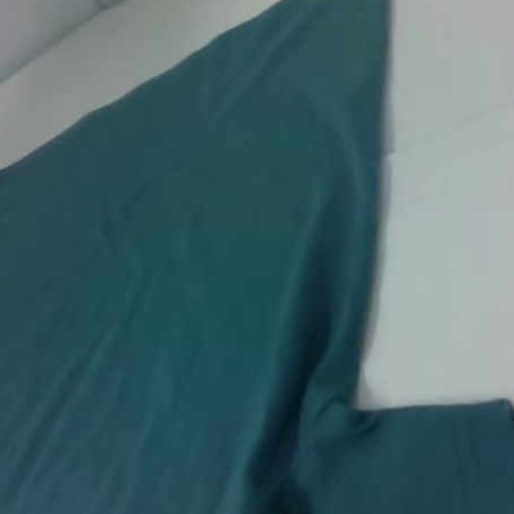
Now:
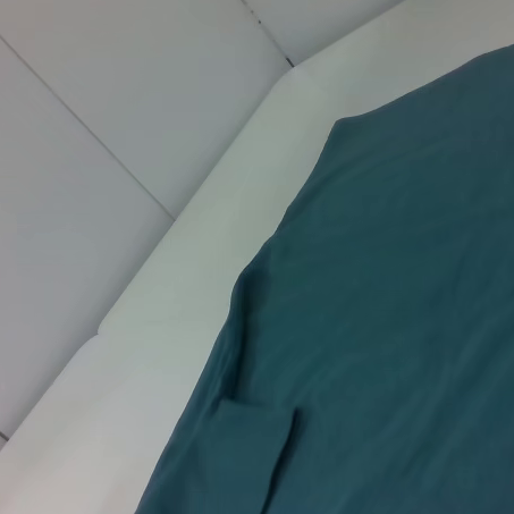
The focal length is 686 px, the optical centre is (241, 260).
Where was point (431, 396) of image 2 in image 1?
[28, 429]
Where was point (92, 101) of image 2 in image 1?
out of view
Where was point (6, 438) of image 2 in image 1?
out of view
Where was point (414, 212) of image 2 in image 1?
[33, 263]
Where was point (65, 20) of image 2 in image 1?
out of view
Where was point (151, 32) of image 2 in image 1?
out of view
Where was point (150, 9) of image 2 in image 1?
out of view
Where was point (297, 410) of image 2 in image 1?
out of view
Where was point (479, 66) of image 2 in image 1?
[88, 123]
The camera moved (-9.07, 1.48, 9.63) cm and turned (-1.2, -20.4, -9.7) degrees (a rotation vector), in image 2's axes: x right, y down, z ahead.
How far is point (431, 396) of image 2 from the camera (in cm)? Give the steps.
Match in image 1: (28, 429)
Lens distortion: small
Without the rotation = (28, 429) rotated by (1.2, 20.4, 9.7) degrees = (255, 390)
Parallax in x = 255 − 431 = -176 px
Pixels from centre = 255 − 241 = 14 px
Depth = (focal length × move right − pixels from centre × move ahead) ÷ parallax = (686 × (-9.07) − 14 × 9.63) ÷ (-176) = (-6222.02 − 134.82) ÷ (-176) = -6356.84 ÷ (-176) = 36.1 cm
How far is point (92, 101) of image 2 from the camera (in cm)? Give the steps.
Match in image 1: out of view, so can't triangulate
Estimated depth ≈ 95.7 cm
